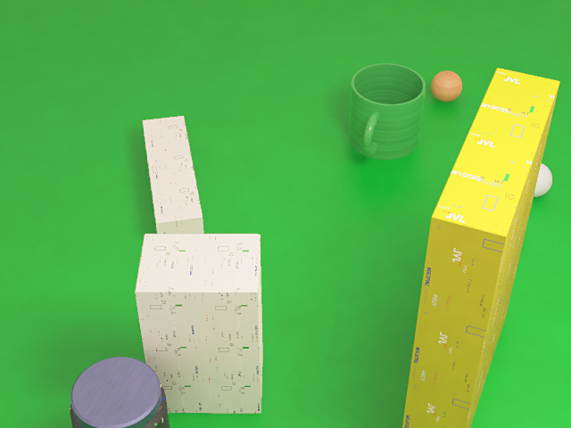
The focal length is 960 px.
Does the camera see the mug at column 385, row 121 from a shorter distance than the box at column 202, row 319?
Options: Yes | No
No
Which has the larger distance to the camera, the ball at column 446, row 86 or the spot at pixel column 261, row 241?
Options: the ball at column 446, row 86 | the spot at pixel column 261, row 241
the ball at column 446, row 86
Distance of the spot at pixel column 377, row 222 from camera < 800 millimeters?
Options: No | Yes
No
Distance of the spot at pixel column 338, row 269 from the lens?
Options: 1492 millimeters | 2165 millimeters | 3143 millimeters | 1028 millimeters
1028 millimeters
What is the distance between the camera and the spot at pixel column 314, row 301?
Options: 993 millimeters | 2167 millimeters
993 millimeters
Work out whether the spot at pixel column 289, row 218 or the spot at pixel column 311, row 45 is the more distant one.
Options: the spot at pixel column 289, row 218 | the spot at pixel column 311, row 45
the spot at pixel column 311, row 45
Depth of the spot at pixel column 117, row 315 from the viewer?
Options: 980 millimeters | 504 millimeters
980 millimeters
Work out how far the box at column 202, row 319 is from the ball at column 446, row 86.
Options: 290 millimeters | 150 millimeters | 561 millimeters
561 millimeters
